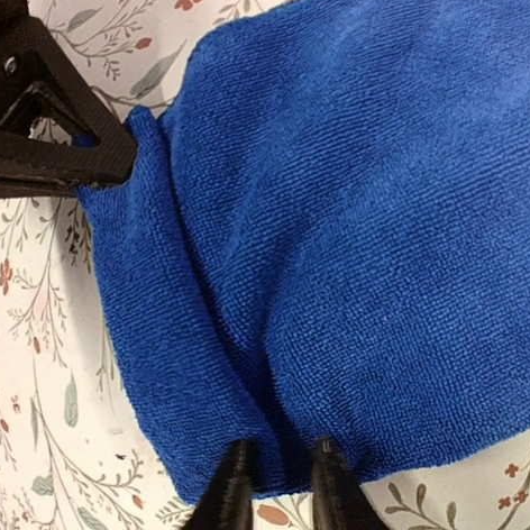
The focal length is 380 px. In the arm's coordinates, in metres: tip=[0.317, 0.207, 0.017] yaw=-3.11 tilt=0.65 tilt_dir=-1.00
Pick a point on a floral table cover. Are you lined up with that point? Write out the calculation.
Floral table cover: at (64, 459)
Where the gripper would land if it went straight down: (282, 453)
Error right in the picture ≈ -0.116 m
Error up in the picture ≈ -0.034 m
Picture right, in the arm's axes = (cos(yaw), sin(yaw)) = (cos(-3.11), sin(-3.11)) = (-1.000, -0.032)
Picture up, in the arm's axes = (-sin(yaw), cos(yaw)) = (0.032, -1.000)
Move = error right × picture right + error up × picture up = -0.116 × (-1.000, -0.032) + (-0.034) × (0.032, -1.000) = (0.115, 0.038) m
Target = tip + move = (0.317, 0.207) + (0.115, 0.038) = (0.432, 0.245) m
Distance to move = √(0.115² + 0.038²) = 0.121 m
Lined up (within 0.02 m)? 0.121 ≥ 0.02, so no
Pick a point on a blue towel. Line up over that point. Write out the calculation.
Blue towel: at (366, 238)
Where the gripper would land if it went straight down: (282, 453)
Error right in the picture ≈ 0.023 m
Error up in the picture ≈ 0.056 m
Picture right, in the arm's axes = (cos(yaw), sin(yaw)) = (cos(-3.11), sin(-3.11)) = (-1.000, -0.032)
Picture up, in the arm's axes = (-sin(yaw), cos(yaw)) = (0.032, -1.000)
Move = error right × picture right + error up × picture up = 0.023 × (-1.000, -0.032) + 0.056 × (0.032, -1.000) = (-0.021, -0.057) m
Target = tip + move = (0.317, 0.207) + (-0.021, -0.057) = (0.296, 0.150) m
Distance to move = √((-0.021)² + (-0.057)²) = 0.061 m
Lined up already (within 0.02 m)? 0.061 ≥ 0.02, so no
